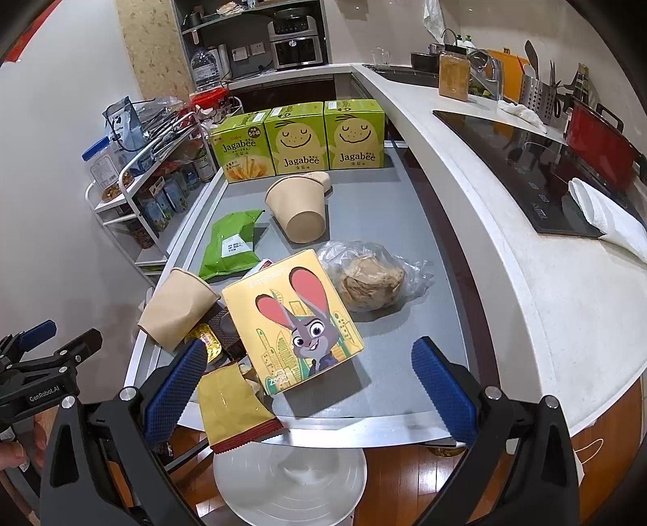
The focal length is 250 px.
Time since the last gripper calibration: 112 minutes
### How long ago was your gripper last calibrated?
My gripper was last calibrated 112 minutes ago.

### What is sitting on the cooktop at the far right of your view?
A red pot

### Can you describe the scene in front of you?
I'm in a kitchen, looking down at a grey table cluttered with paper cups, snack packets, a plastic bag and several boxes, one of them with a cartoon rabbit on it. A curved white counter with a black cooktop and a red pot runs along the right, and a white rack full of items stands on the left. Below the table's near edge there is a white bin on a wooden floor.

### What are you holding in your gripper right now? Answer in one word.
Nothing

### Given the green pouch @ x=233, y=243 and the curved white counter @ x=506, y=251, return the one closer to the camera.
The curved white counter sits closer.

